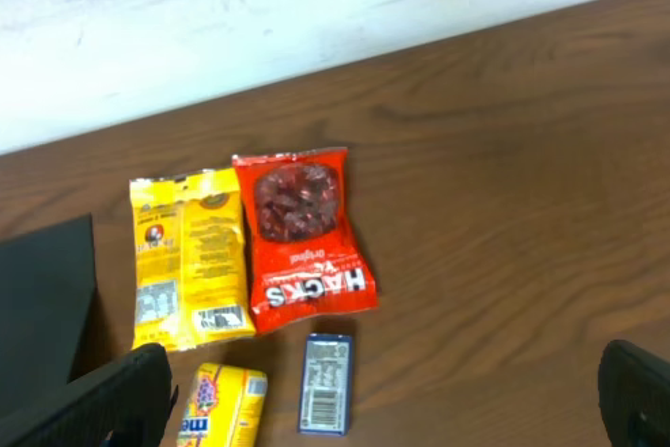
Input: Where along the depth axis is the yellow packet at 189,237, counting from the camera (cm)? Leave out the unit.
Output: 40.1
Input: gripper to the yellow packet at 189,237: go left or go right?
Output: left
Input: Does the end effector have to travel left to line up with the red crinkly snack packet at 314,277?
Output: Yes.
Input: what's the forward distance to the red crinkly snack packet at 314,277 from the fingertips along the gripper's pointing direction
Answer in cm. Leave out the unit.
Output: 25.7
